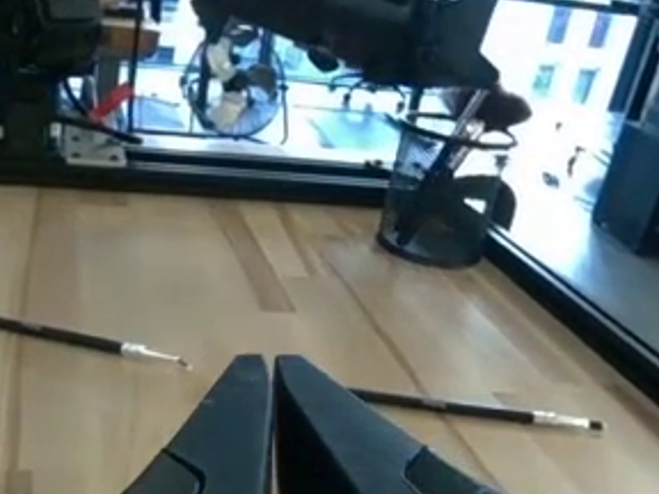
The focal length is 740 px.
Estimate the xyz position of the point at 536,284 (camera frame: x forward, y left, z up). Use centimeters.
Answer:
(55.7, -14.3, -2.7)

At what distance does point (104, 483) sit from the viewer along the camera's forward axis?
288 mm

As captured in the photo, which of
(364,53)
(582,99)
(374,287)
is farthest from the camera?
(582,99)

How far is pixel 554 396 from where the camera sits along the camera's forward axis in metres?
0.431

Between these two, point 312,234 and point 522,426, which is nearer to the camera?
point 522,426

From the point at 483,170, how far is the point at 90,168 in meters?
0.309

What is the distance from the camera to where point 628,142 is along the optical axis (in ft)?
11.442

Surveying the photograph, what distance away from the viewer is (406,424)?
0.376 meters

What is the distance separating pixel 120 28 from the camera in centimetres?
145.4

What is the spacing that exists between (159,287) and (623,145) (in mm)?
3389

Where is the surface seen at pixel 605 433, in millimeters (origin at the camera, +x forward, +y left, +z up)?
(405, -139, -96)

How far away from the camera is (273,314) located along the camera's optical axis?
454 mm

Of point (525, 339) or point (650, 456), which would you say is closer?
point (650, 456)

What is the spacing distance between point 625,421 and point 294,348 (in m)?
0.179

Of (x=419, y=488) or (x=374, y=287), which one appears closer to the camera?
(x=419, y=488)

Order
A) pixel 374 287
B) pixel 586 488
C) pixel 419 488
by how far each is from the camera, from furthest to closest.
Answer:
pixel 374 287
pixel 586 488
pixel 419 488

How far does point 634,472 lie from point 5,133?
19.28 inches

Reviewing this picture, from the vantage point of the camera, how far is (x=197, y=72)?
366.6 cm

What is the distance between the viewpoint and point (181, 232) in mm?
548

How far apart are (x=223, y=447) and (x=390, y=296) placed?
0.442m

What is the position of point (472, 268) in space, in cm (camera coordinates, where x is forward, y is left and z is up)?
(58.6, -10.4, -1.7)

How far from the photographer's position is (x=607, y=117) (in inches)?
178.72

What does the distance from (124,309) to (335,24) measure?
218 millimetres
